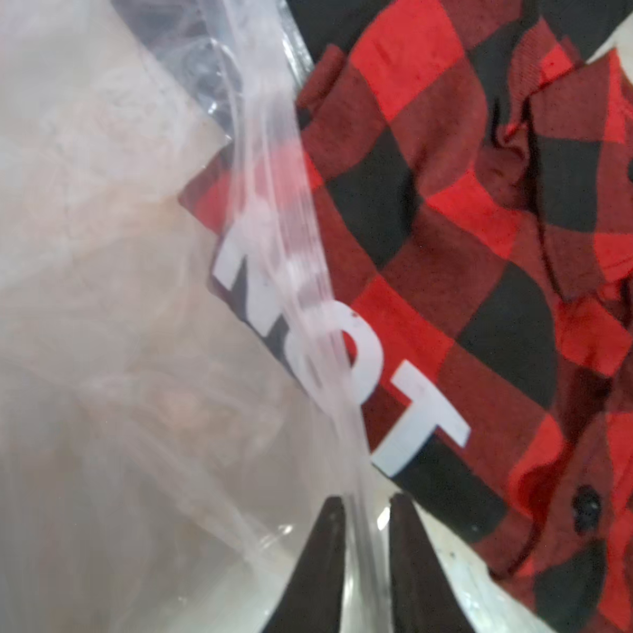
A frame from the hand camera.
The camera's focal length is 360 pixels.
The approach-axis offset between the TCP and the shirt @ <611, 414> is 5.6 cm.
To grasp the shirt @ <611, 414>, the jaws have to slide right.
